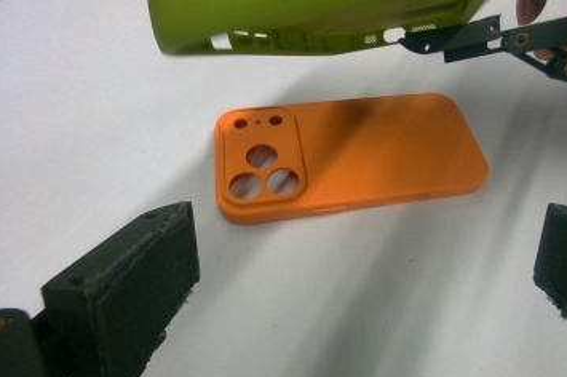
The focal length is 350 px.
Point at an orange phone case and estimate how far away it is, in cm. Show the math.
Pixel: (329, 155)
Opposite edges: (215, 169), (476, 145)
Apparent size = √((476 - 215)² + (169 - 145)²) = 262 px
Actual size ≈ 15.0 cm
Distance = focal length × actual size / apparent size = 350 × 15.0 / 262 = 20.0 cm
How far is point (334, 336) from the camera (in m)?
0.15
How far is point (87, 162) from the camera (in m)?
0.20
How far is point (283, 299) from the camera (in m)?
0.16
